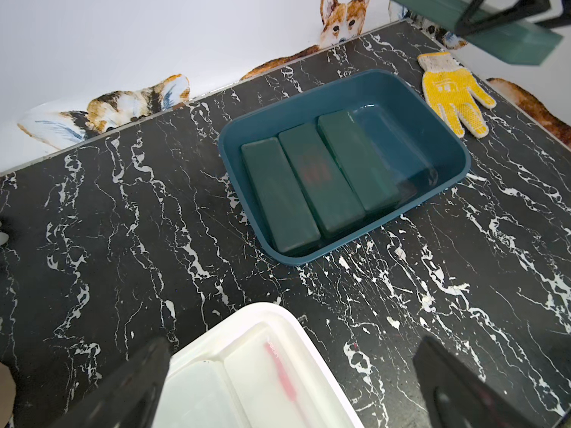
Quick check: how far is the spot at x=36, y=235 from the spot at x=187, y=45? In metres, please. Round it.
approx. 0.39 metres
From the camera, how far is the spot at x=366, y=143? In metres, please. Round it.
approx. 0.44 metres
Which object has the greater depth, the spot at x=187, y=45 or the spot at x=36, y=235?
the spot at x=187, y=45
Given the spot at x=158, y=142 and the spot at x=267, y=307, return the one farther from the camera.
the spot at x=158, y=142
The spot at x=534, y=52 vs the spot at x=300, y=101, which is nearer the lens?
the spot at x=534, y=52
